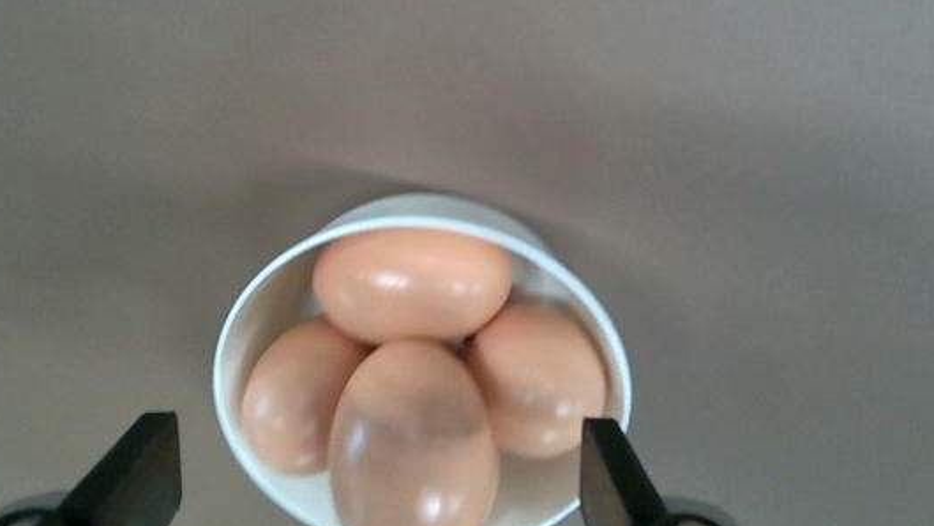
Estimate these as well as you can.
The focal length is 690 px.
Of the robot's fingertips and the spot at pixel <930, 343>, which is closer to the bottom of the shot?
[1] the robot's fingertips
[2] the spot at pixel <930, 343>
[1]
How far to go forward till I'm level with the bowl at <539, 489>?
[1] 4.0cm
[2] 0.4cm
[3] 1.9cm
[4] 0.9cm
[1]
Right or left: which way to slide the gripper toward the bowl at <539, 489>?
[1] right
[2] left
[1]
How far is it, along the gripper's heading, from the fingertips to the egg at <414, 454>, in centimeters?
1.0cm.
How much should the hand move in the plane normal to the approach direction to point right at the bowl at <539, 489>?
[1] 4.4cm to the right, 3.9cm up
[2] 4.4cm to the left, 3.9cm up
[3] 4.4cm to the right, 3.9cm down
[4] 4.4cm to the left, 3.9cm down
[3]
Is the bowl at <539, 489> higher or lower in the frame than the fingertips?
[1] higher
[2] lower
[2]
